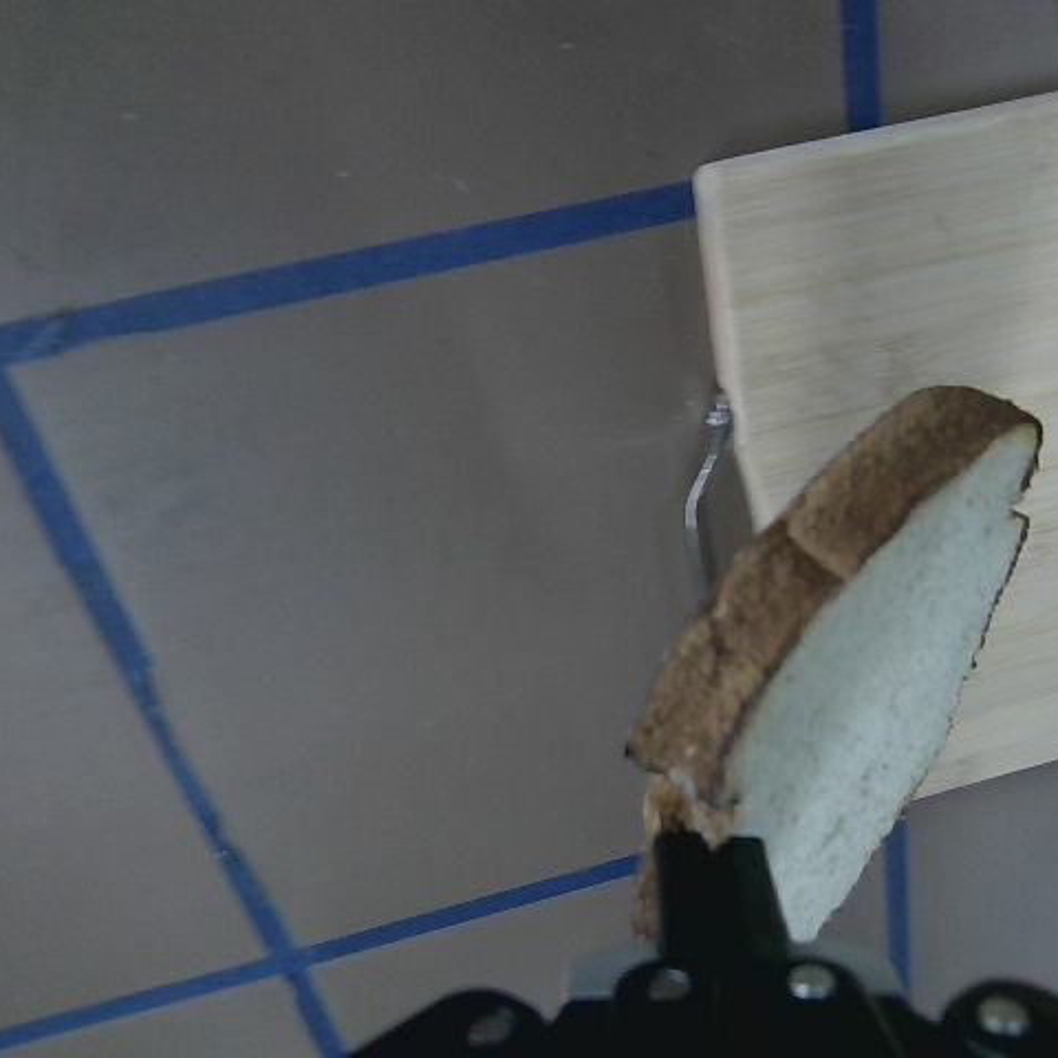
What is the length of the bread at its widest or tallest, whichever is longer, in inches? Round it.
4 in

